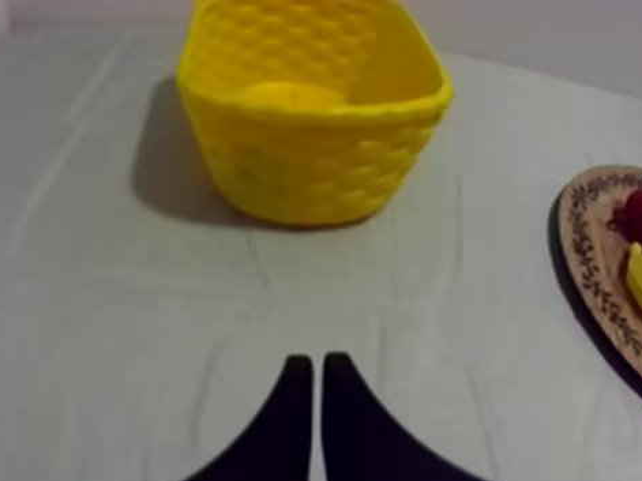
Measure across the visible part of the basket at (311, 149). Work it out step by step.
True size ≈ 17.2 cm
Opposite edges: (186, 113), (445, 113)
Apparent size = 445 − 186 = 259 px
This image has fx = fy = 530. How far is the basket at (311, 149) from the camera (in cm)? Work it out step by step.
Depth = focal length × true size ÷ apparent size = 530 × 17.2 ÷ 259 = 35.2 cm
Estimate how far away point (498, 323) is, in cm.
35.8
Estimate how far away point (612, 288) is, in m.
0.38
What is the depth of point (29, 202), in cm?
39.1
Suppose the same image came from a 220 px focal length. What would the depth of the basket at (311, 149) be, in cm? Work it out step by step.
Depth = focal length × true size ÷ apparent size = 220 × 17.2 ÷ 259 = 14.6 cm
